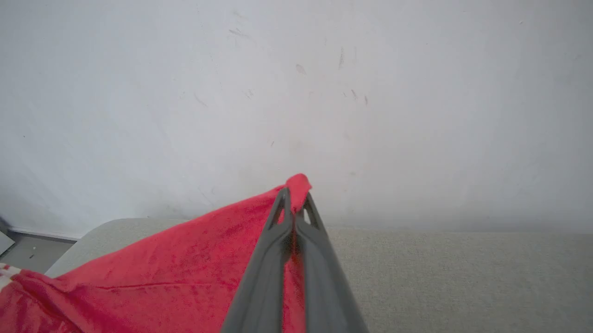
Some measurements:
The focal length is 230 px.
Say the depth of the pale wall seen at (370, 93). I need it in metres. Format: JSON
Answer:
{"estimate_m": 0.351}
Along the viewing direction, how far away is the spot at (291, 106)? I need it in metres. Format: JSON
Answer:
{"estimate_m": 0.394}
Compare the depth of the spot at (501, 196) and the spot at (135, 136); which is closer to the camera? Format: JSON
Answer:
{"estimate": "spot at (501, 196)"}
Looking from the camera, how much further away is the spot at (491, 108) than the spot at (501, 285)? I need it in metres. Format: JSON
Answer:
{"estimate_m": 0.044}
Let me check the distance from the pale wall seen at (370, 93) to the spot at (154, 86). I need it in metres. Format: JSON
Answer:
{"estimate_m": 0.393}
